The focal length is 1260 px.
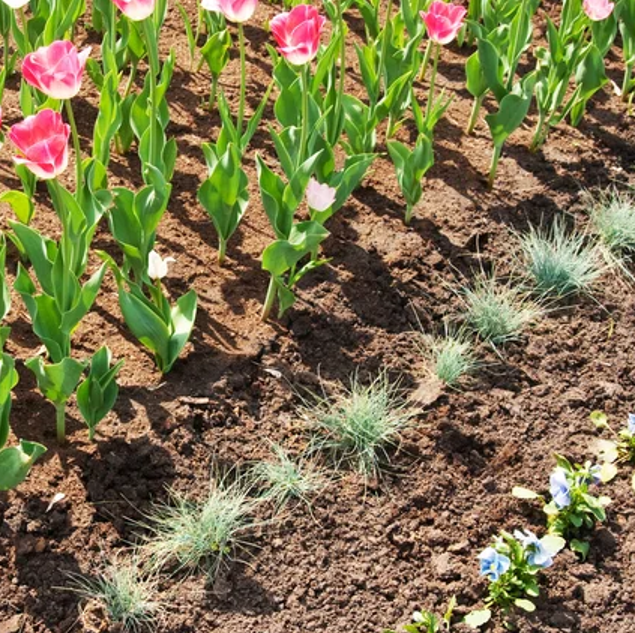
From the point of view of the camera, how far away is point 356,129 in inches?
134

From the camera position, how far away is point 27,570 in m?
2.59

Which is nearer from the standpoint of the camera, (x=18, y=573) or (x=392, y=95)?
(x=18, y=573)

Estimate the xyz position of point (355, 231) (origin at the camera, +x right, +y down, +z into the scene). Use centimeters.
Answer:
(10, -24, 352)

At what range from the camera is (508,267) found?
3.45m

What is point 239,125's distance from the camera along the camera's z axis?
331 cm

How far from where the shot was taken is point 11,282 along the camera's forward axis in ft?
10.5

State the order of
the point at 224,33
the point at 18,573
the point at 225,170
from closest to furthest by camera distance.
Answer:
1. the point at 18,573
2. the point at 225,170
3. the point at 224,33

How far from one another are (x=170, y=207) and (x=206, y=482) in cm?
102

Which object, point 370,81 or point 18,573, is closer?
point 18,573

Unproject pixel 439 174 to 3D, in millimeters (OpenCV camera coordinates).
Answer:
(363, -424, 3757)

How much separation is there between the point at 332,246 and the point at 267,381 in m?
0.56

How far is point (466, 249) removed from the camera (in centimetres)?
351

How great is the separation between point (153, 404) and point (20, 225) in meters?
0.52

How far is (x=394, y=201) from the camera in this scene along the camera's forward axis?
12.0 ft

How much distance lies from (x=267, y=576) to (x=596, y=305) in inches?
50.2

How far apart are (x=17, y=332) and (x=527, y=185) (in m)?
1.57

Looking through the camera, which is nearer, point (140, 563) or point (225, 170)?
point (140, 563)

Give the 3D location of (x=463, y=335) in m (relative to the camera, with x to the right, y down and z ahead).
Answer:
(0.38, 0.05, 3.26)

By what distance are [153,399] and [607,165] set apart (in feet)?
5.56

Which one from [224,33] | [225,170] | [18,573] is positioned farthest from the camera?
[224,33]

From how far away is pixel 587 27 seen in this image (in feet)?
12.5

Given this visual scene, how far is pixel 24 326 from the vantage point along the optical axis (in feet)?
10.3
